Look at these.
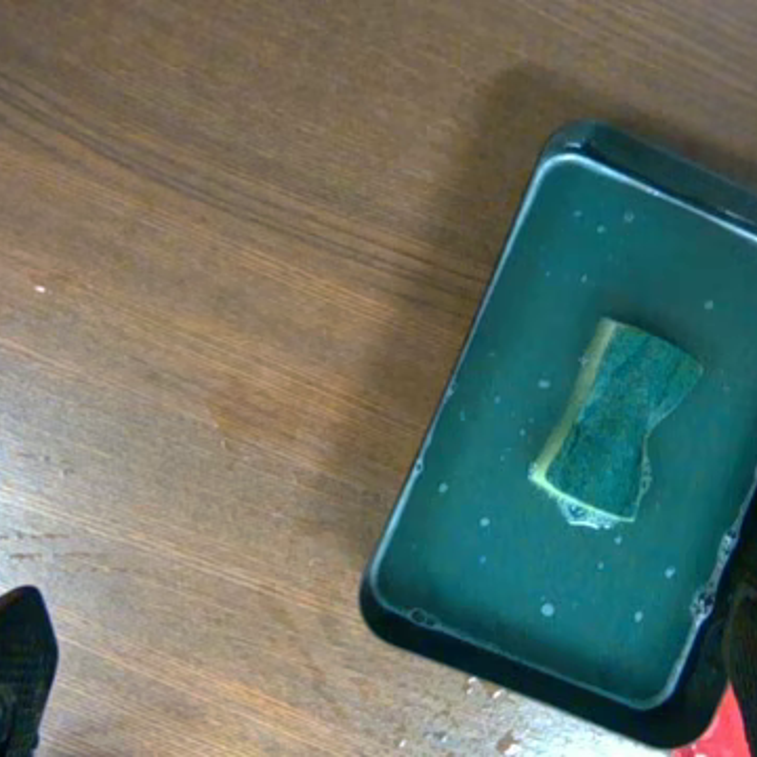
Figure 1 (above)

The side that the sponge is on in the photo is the right.
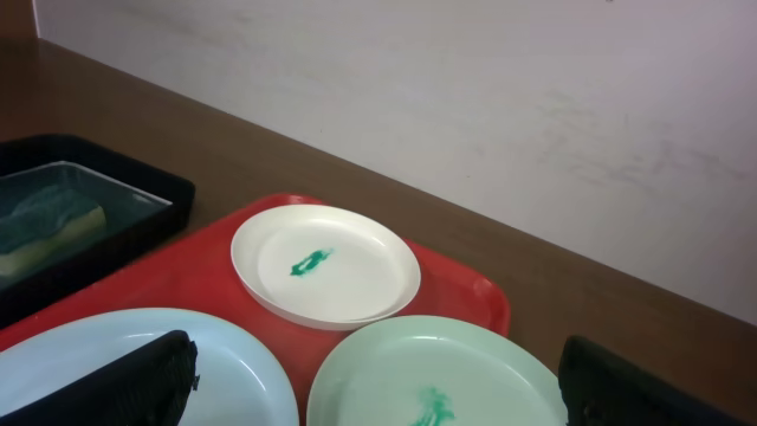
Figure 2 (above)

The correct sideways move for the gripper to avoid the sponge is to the right.
